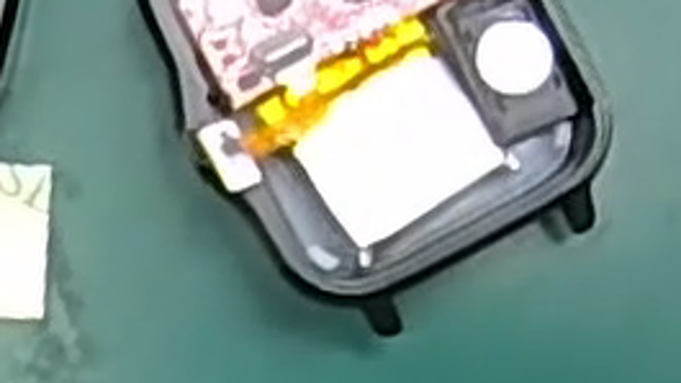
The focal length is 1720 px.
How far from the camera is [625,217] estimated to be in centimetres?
18.2

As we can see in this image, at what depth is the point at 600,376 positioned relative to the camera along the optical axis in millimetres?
181

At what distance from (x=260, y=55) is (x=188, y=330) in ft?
0.096

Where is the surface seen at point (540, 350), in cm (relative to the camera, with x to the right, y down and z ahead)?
(2.1, 1.7, 18.0)

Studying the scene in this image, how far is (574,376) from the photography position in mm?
180

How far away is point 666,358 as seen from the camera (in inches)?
7.13

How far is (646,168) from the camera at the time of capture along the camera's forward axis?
0.182 metres

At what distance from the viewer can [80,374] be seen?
17.5cm

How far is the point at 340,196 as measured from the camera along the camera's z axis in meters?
0.170

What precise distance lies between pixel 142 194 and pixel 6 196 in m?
0.014

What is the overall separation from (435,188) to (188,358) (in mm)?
31

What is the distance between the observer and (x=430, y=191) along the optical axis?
0.172 meters

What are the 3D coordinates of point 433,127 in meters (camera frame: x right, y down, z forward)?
(0.009, -0.007, 0.174)

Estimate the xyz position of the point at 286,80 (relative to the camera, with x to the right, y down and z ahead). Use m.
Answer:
(-0.005, -0.011, 0.170)

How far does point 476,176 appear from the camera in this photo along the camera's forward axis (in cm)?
17.3

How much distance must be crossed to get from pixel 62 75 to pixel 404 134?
3.6 cm
